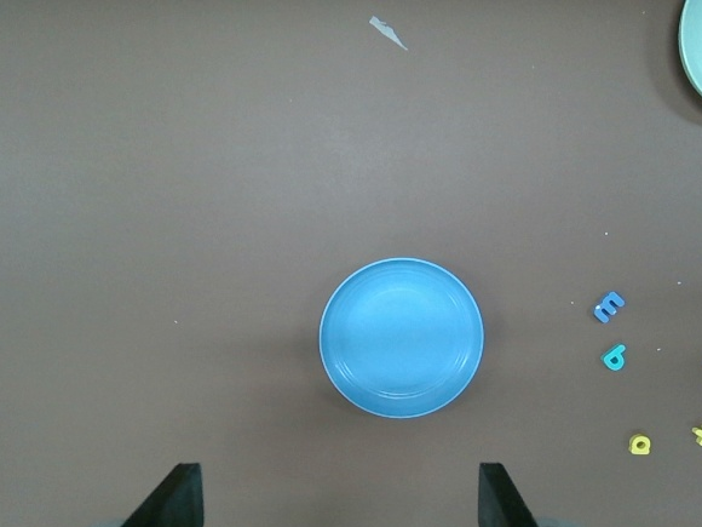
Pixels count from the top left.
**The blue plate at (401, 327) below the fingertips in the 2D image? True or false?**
False

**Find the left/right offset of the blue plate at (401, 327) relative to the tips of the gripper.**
Right by 1.8 in

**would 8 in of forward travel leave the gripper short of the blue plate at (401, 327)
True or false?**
True

